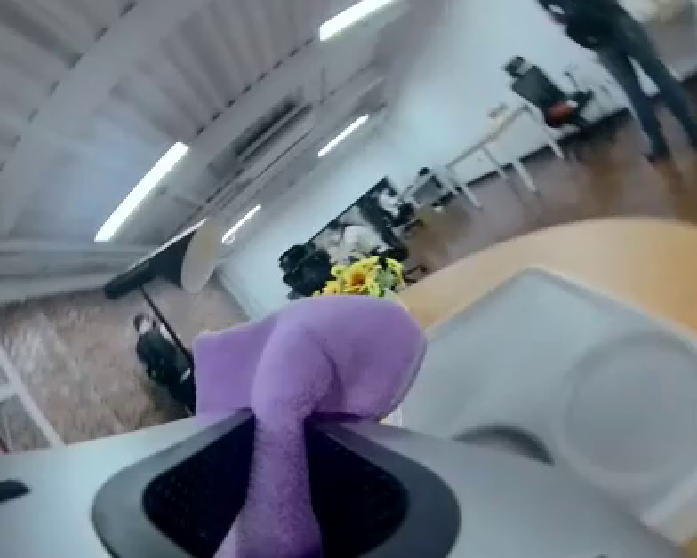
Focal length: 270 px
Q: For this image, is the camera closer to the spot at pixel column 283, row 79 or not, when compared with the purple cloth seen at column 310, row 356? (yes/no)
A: No
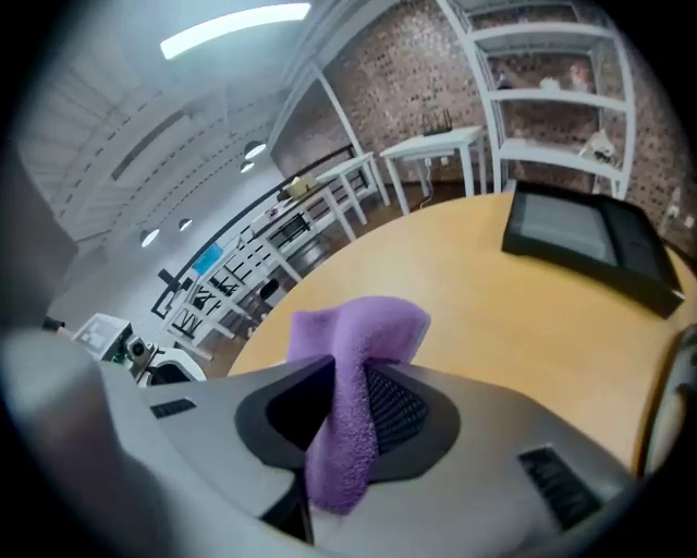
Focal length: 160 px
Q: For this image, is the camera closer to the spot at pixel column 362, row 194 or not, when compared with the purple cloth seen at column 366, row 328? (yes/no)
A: No
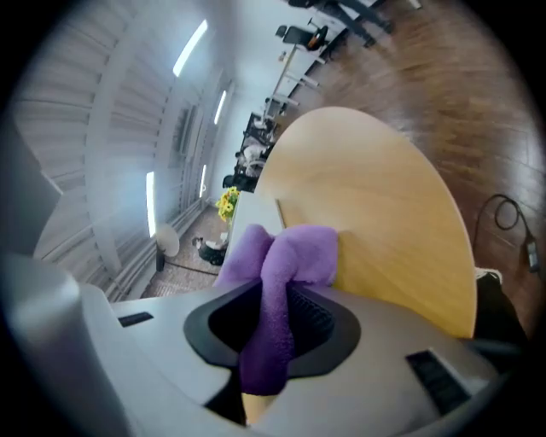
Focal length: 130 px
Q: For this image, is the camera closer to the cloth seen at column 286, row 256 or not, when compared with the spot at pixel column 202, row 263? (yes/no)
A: Yes
